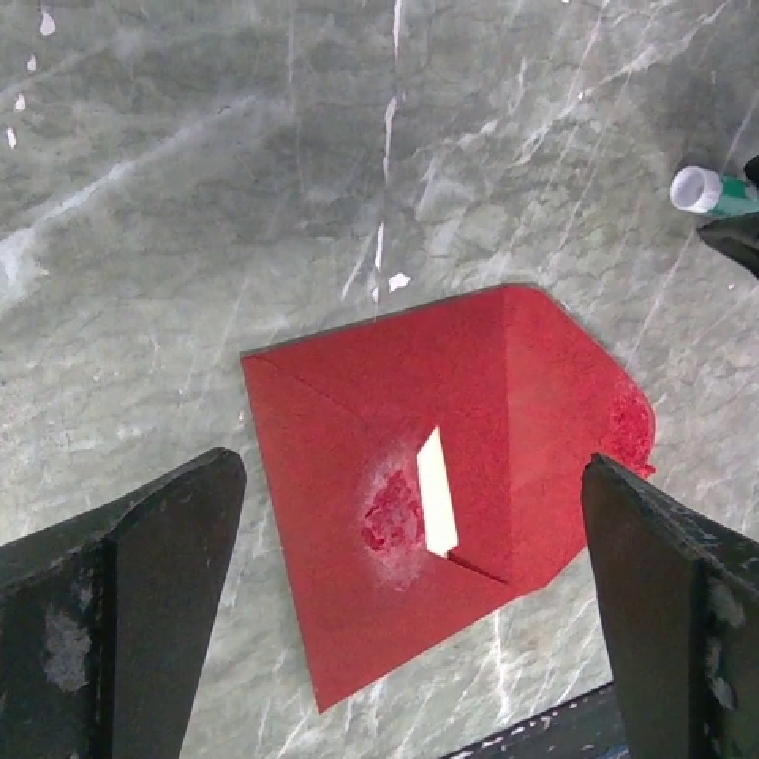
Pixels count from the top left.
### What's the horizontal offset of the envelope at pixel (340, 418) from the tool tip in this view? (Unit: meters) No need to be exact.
Left: 0.03 meters.

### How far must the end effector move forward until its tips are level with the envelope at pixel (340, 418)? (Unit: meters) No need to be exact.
0.07 meters.

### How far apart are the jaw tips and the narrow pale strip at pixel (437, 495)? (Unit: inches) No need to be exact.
6 inches.

